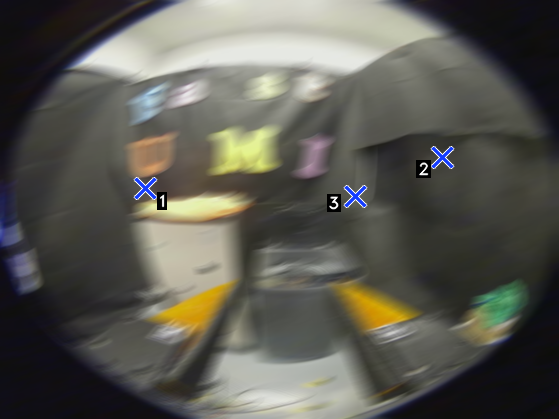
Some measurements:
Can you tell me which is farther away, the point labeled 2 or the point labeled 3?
the point labeled 3

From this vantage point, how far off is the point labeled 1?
0.965 meters

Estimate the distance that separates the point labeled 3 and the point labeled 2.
0.666 meters

